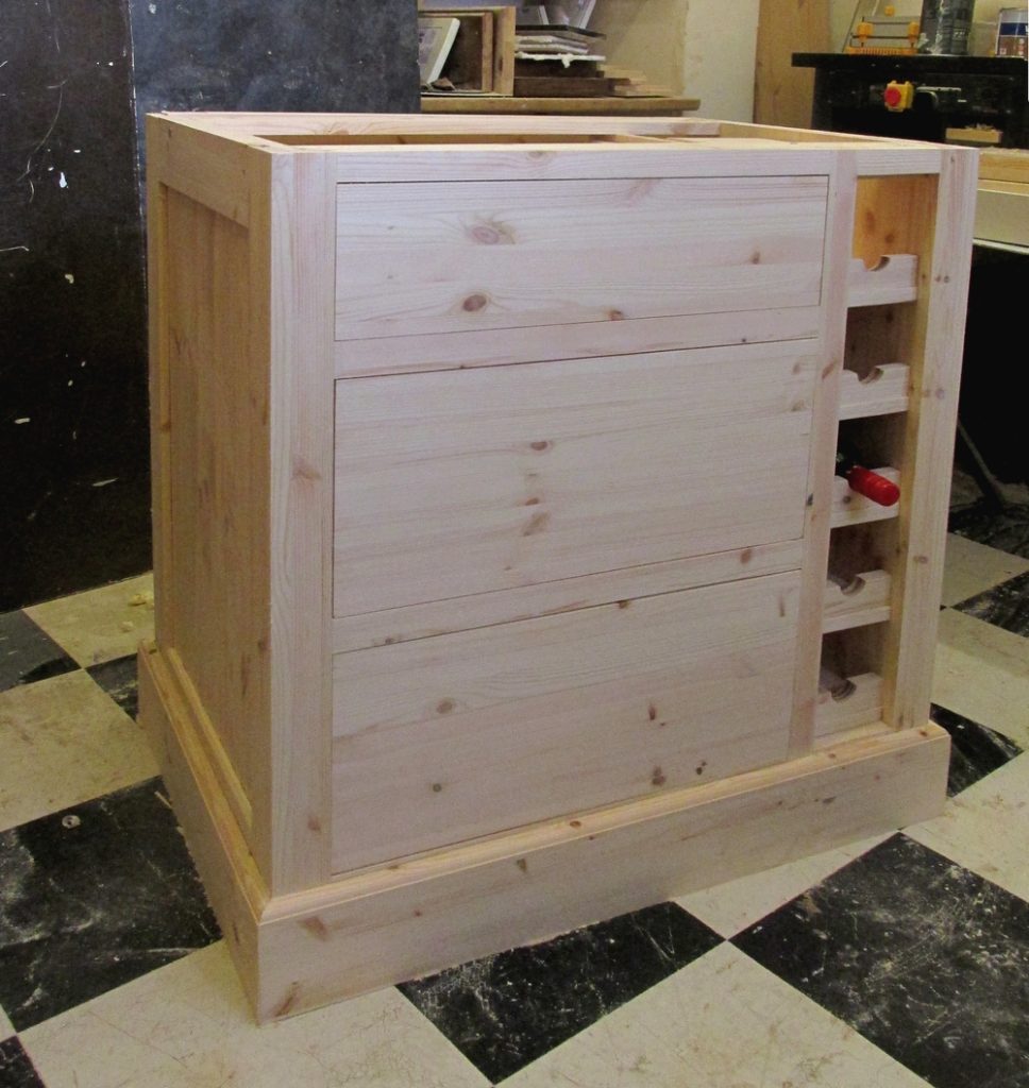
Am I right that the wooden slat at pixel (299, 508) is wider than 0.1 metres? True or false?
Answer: false
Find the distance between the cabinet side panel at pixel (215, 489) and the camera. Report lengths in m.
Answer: 2.17 metres
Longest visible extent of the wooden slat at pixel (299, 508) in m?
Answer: 0.71 metres
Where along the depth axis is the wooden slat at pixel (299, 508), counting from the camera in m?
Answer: 1.94 metres
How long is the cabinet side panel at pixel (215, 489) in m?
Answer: 0.69 metres
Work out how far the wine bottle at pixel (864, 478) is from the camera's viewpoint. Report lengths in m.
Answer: 2.23 metres
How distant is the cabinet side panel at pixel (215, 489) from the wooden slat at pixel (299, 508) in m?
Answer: 0.26 metres
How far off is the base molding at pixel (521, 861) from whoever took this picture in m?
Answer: 2.15 metres
